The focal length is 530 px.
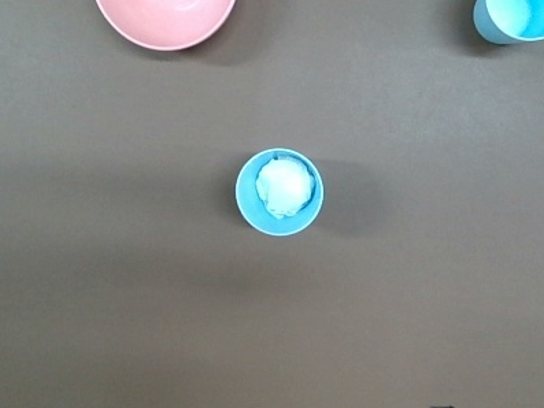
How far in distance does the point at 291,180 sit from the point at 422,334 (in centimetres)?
21.3

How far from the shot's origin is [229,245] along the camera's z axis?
0.56 metres

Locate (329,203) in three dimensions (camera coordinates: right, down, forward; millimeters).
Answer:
(59, -1, 538)

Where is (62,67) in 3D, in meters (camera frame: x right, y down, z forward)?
(-0.210, -0.137, 0.552)

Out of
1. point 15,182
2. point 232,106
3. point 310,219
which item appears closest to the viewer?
point 310,219

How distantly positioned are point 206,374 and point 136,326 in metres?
0.09

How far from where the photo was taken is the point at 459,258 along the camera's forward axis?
52.8 cm

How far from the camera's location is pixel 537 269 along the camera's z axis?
0.52 meters

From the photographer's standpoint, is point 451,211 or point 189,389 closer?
point 451,211

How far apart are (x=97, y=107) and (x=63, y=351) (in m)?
0.27

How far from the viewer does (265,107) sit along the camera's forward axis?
53.2 centimetres

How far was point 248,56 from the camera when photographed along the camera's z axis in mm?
527

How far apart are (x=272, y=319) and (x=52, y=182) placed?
0.889 ft

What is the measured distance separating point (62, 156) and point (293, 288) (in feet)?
0.91

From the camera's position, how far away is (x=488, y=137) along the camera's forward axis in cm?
50.8

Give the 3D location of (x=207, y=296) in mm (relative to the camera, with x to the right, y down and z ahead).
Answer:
(-68, 99, 568)

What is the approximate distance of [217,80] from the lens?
535 millimetres

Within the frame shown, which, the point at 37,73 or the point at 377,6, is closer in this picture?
the point at 377,6

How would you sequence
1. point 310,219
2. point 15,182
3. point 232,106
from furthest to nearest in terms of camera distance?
1. point 15,182
2. point 232,106
3. point 310,219

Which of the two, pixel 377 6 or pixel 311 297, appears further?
pixel 311 297

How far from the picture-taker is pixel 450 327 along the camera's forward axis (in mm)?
539

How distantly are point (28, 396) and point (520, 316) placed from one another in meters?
0.55

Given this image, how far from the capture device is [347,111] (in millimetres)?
523
